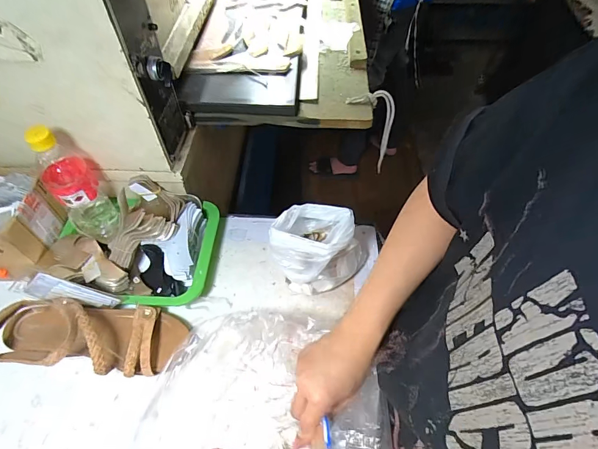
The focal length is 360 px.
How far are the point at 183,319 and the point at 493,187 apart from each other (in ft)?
1.471

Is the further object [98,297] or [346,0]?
[346,0]

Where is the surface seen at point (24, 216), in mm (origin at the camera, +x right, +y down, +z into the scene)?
(-407, -12, 529)

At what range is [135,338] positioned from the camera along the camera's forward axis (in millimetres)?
474

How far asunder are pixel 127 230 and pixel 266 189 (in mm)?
1321

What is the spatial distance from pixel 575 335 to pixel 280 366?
37.2 cm

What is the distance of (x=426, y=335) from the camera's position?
37.7 cm

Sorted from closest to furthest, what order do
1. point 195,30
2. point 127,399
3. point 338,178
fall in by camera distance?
point 127,399 < point 195,30 < point 338,178

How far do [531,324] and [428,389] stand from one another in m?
0.134

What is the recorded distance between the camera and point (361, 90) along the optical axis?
0.671m

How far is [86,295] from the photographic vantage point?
491 millimetres

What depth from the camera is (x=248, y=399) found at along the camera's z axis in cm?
46.8

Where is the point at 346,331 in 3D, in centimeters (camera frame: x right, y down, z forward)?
(5.7, 12.9, 42.9)

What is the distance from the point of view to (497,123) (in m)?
0.317

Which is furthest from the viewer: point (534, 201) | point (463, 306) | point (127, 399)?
point (127, 399)

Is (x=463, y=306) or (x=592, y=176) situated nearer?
(x=592, y=176)

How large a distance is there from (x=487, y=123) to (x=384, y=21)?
1.057 meters

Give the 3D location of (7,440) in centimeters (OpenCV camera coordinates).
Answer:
(-37.1, 27.4, 45.1)

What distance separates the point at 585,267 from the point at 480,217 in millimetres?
129

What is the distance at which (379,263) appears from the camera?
0.444m

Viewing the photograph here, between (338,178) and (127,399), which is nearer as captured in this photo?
(127,399)

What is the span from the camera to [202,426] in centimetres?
45.3

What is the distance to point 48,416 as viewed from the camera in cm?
46.9
